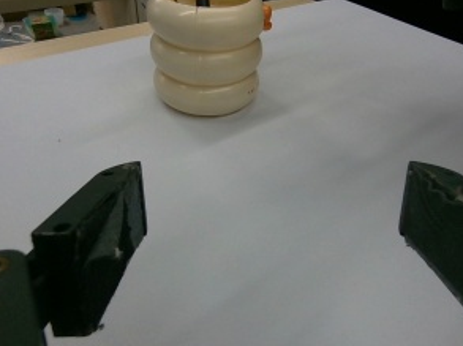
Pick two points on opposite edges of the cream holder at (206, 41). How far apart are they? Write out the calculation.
Real span: about 9.6 cm
Edge pixels: (150, 47), (261, 47)
Span in the image = 261 - 150 = 111 px
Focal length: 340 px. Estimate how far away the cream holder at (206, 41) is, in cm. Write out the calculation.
Distance from the camera = focal length * real span / span in the image = 340 * 9.6 / 111 = 29.4 cm
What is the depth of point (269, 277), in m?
0.206
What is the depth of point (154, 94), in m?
0.351
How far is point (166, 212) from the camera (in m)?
0.237
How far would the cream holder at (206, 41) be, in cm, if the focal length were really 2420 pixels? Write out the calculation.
Distance from the camera = focal length * real span / span in the image = 2420 * 9.6 / 111 = 209.3 cm
